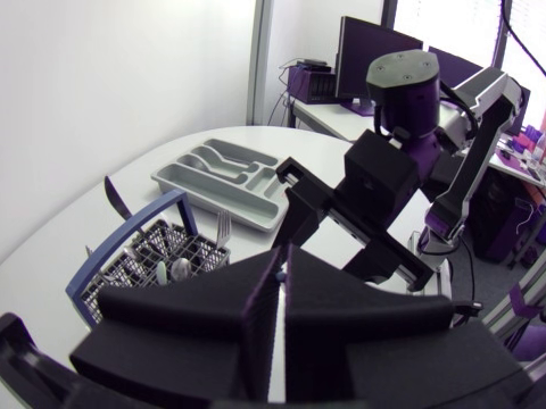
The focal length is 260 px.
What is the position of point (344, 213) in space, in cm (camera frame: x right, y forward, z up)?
(5.5, 19.5, -0.7)

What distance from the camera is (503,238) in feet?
4.116

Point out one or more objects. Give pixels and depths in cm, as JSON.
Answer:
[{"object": "drawer organizer", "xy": [224, 181], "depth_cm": 64.3}]

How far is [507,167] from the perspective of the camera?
1.044 meters

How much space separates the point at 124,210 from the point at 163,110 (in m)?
0.672

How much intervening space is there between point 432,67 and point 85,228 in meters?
0.725

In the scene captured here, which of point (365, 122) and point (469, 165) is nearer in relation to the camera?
point (469, 165)

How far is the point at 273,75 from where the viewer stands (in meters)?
1.575

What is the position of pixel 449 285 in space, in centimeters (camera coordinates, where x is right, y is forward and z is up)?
(36.4, 42.8, -17.9)

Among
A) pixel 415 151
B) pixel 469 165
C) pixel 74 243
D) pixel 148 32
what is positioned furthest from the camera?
pixel 148 32

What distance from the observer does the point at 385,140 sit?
0.151m

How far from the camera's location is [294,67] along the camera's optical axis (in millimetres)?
1384

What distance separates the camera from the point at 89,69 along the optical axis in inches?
20.20

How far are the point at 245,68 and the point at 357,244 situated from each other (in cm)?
115.8

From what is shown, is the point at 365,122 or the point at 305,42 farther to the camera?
the point at 305,42

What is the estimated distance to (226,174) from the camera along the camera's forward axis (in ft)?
2.369

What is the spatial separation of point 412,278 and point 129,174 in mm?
806

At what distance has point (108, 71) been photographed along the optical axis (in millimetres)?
578
